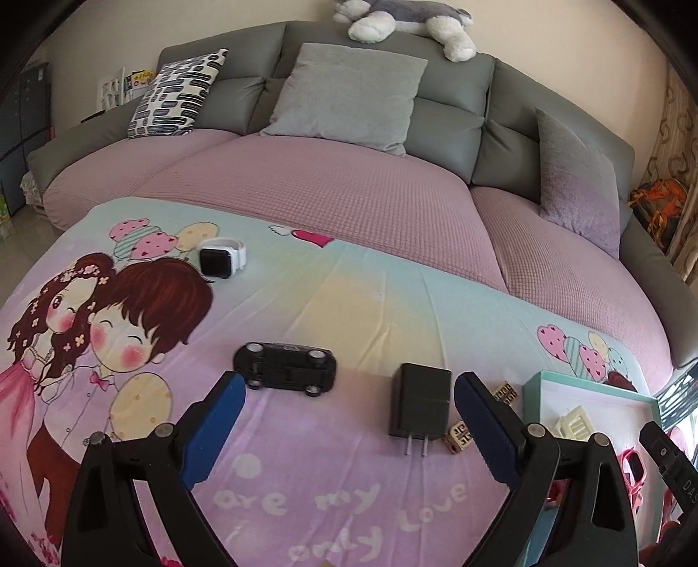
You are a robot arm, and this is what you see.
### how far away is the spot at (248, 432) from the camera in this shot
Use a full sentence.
The spot at (248, 432) has a depth from the camera of 6.4 inches.

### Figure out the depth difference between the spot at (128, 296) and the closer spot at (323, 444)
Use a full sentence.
Relative to the spot at (323, 444), the spot at (128, 296) is further back by 1.6 inches.

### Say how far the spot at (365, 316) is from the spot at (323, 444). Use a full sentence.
distance from the spot at (365, 316) to the spot at (323, 444) is roughly 4.8 inches

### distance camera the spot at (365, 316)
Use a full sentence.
The spot at (365, 316) has a depth from the camera of 9.7 inches.

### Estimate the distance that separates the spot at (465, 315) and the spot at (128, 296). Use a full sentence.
distance from the spot at (465, 315) to the spot at (128, 296) is roughly 14.1 inches

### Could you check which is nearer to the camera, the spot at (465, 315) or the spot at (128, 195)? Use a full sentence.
In this photo, of the spot at (465, 315) and the spot at (128, 195), the one closer to the camera is the spot at (465, 315).

